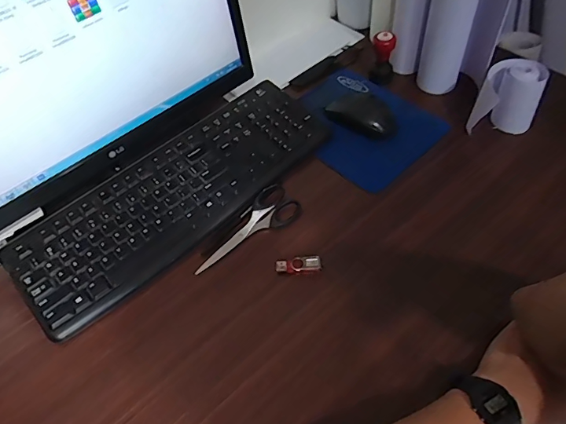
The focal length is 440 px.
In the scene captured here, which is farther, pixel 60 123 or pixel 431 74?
pixel 431 74

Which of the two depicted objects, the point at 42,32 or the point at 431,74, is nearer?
the point at 42,32

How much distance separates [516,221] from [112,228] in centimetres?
51.1

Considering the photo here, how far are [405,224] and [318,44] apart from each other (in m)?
0.503

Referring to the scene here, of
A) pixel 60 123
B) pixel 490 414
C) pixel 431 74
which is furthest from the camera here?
pixel 431 74

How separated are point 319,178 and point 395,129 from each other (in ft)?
0.475

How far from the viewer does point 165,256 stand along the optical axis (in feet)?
1.756

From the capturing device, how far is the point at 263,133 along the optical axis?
0.631 meters

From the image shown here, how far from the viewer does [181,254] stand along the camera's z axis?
54.1cm

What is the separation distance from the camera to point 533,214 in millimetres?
561

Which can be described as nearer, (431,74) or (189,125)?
(189,125)

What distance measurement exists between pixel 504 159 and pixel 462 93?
12.9cm

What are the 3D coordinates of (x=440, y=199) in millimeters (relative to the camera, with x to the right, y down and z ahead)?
(207, -17, 575)

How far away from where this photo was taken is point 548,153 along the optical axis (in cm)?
61.0

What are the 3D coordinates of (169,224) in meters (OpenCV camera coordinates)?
(-0.144, 0.015, 0.554)

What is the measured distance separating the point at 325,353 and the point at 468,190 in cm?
29.2

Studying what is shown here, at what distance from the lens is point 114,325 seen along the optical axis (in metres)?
0.489

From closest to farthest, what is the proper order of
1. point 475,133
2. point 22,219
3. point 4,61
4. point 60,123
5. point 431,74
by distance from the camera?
point 4,61
point 60,123
point 22,219
point 475,133
point 431,74

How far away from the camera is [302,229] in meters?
0.555

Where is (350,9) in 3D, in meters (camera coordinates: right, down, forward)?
(0.124, -0.370, 0.800)

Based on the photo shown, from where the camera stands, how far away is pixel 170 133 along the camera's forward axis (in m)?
0.665

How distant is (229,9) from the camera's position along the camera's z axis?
549 mm

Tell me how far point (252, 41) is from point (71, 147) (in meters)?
0.584
